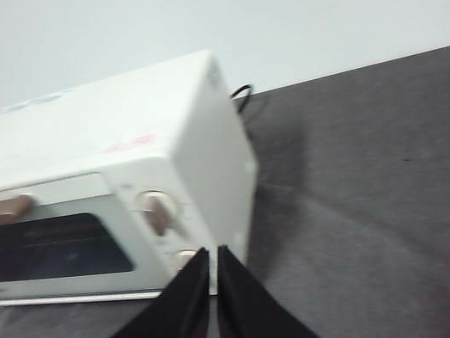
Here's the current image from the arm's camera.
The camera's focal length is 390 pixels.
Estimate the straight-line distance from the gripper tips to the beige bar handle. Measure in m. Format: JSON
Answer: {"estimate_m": 0.276}
